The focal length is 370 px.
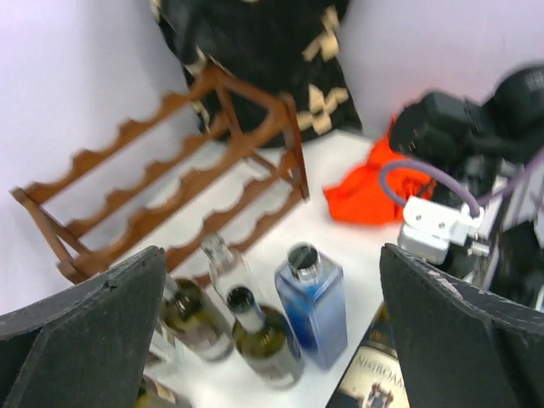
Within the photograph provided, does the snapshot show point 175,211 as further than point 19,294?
No

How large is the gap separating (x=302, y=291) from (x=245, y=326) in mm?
85

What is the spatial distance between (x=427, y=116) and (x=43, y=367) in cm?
35.1

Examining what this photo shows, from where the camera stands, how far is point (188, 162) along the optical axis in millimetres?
950

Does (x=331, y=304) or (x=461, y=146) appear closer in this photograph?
(x=461, y=146)

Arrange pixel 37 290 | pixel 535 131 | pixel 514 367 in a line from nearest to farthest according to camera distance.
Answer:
pixel 514 367 < pixel 535 131 < pixel 37 290

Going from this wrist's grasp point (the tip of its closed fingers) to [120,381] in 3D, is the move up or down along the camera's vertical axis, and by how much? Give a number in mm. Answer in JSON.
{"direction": "down", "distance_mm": 31}

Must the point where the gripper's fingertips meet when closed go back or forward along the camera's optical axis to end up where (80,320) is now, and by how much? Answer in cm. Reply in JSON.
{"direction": "back", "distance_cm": 6.6}

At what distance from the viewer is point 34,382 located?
0.068 m

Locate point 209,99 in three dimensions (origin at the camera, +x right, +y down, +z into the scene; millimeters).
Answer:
(-138, -231, 816)

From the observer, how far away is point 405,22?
0.703 metres

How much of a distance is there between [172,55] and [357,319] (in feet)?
2.239

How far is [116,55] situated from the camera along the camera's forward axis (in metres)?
0.723

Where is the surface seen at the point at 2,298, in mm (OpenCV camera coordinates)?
(-510, 180, 694)

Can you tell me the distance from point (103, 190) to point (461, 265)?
71.8 cm

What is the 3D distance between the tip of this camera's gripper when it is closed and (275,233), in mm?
630

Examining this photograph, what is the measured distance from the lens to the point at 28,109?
62.6 centimetres

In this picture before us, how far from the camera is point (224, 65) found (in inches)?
27.10

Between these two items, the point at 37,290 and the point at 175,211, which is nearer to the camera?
the point at 175,211

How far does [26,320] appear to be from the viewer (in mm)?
77

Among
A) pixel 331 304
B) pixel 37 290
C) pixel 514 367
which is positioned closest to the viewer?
pixel 514 367

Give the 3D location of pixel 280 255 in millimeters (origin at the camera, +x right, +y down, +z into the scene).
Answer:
(16, 104, 744)

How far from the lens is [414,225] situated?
317 millimetres

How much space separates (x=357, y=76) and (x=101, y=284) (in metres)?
0.857

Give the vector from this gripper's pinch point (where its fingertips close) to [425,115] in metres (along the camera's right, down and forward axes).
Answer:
(0.146, -0.103, 0.196)

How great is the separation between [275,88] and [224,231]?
0.316 meters

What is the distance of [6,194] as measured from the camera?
2.103ft
